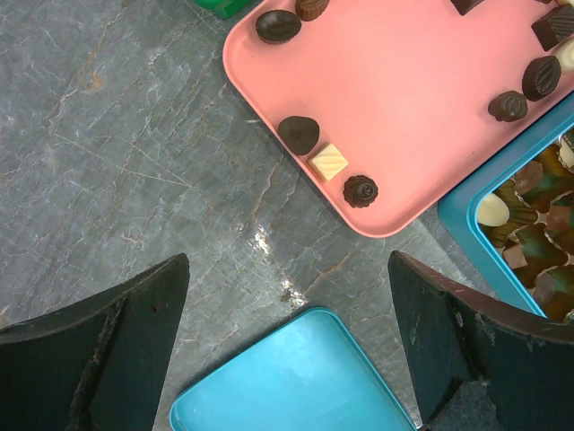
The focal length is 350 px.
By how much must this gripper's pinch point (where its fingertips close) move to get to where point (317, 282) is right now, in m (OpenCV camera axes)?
(0.024, 0.041, 0.173)

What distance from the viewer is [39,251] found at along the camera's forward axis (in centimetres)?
31.6

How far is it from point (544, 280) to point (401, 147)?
15.9 cm

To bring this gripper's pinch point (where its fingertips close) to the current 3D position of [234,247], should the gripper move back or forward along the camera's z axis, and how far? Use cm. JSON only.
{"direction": "forward", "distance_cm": 16.9}

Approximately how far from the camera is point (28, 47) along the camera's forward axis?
0.297 metres

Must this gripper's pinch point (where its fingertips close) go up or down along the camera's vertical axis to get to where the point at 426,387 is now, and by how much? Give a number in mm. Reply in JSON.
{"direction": "down", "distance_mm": 35}

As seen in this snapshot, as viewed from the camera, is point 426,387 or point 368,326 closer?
point 426,387

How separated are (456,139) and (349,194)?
108mm

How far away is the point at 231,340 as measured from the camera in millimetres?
327

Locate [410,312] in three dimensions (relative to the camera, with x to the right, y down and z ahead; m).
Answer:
(0.041, 0.033, 0.122)

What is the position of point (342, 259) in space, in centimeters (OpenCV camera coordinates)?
(4.5, 3.9, 32.1)

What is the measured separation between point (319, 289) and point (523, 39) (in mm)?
282

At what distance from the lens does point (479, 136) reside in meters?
0.308

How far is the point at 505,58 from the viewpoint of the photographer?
0.302 meters

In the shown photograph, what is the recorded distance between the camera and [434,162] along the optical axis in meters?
0.310

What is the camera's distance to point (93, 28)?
296 millimetres

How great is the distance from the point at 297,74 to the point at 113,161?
0.178 m

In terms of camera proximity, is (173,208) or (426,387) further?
(173,208)

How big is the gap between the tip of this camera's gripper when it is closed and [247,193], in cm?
17.2

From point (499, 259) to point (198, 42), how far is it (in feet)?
0.982

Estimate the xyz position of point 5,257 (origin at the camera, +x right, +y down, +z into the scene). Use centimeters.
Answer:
(-26.0, 3.7, 31.6)

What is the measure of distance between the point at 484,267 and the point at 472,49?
188mm

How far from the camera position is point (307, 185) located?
0.313 metres

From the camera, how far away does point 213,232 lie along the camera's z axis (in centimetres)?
31.6
